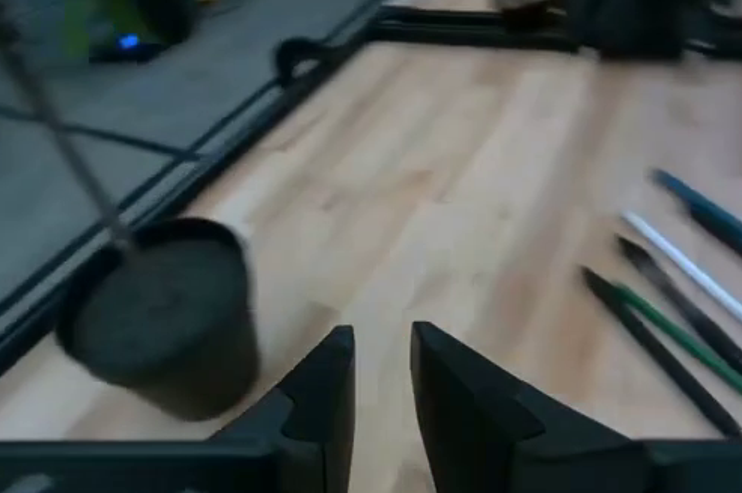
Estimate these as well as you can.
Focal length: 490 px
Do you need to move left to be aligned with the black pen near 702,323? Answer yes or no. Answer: no
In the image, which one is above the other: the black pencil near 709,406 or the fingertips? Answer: the fingertips
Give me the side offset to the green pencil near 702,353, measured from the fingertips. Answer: right: 22.1 cm
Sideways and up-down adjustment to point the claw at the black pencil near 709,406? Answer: right: 20.7 cm / down: 12.0 cm
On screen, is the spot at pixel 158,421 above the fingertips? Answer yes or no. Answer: no
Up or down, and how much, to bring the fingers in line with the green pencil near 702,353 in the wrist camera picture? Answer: down: 10.4 cm
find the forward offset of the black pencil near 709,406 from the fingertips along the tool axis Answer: about 13.8 cm
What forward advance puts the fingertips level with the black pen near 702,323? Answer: about 18.7 cm
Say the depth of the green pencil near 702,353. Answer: about 30.4 cm
